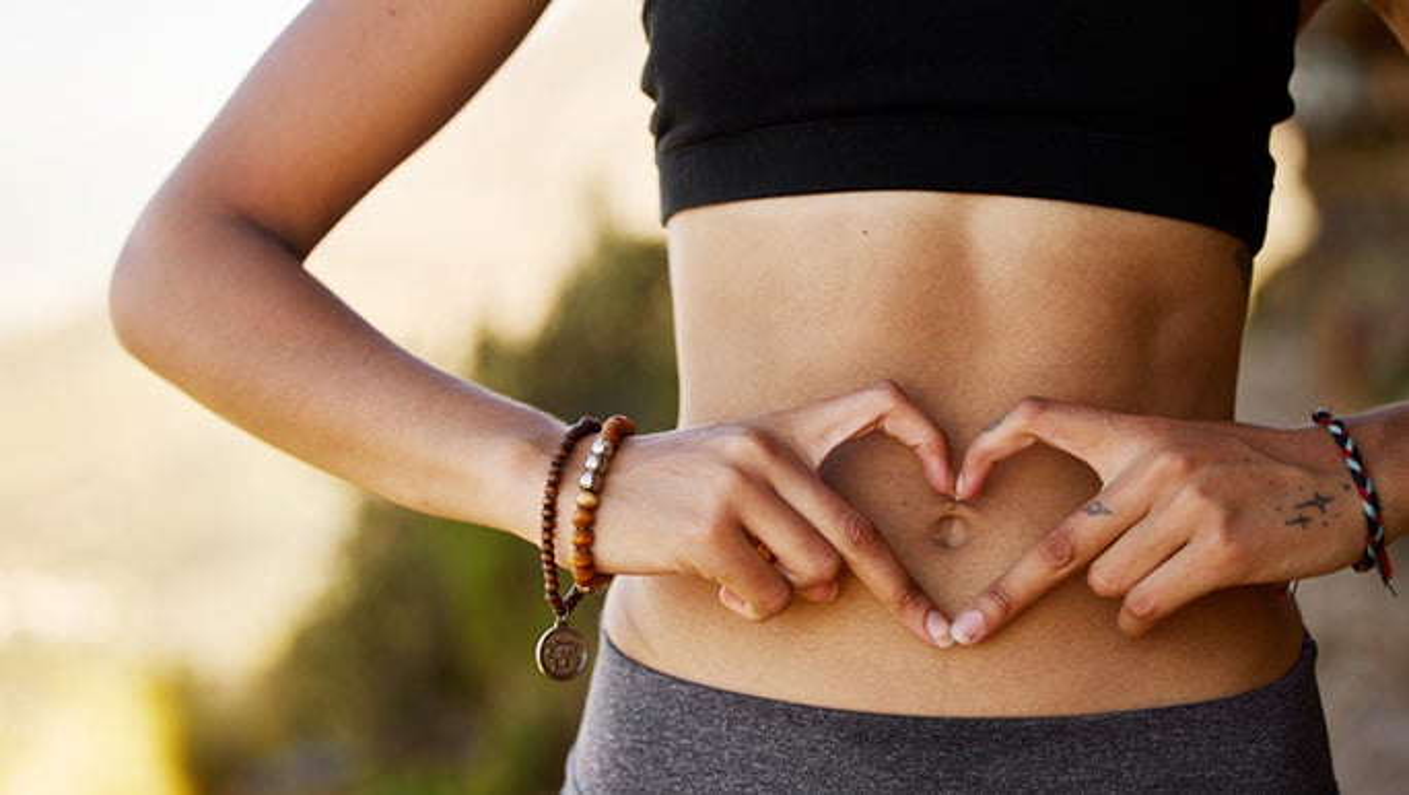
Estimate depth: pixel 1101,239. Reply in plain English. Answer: The distance from the camera to pixel 1101,239 is 880 mm.
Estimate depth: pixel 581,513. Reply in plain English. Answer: The distance from the camera to pixel 581,513 is 855 mm.
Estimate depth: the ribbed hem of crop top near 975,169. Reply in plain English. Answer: The distance from the camera to the ribbed hem of crop top near 975,169 is 869 mm.
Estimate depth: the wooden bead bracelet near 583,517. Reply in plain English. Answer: The distance from the camera to the wooden bead bracelet near 583,517 is 855 mm.
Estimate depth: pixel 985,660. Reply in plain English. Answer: The distance from the camera to pixel 985,660 is 854 mm.
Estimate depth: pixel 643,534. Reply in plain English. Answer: The distance from the camera to pixel 643,534 is 844 mm.
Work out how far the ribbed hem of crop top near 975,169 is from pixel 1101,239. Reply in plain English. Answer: The actual distance between the ribbed hem of crop top near 975,169 and pixel 1101,239 is close to 61 mm.
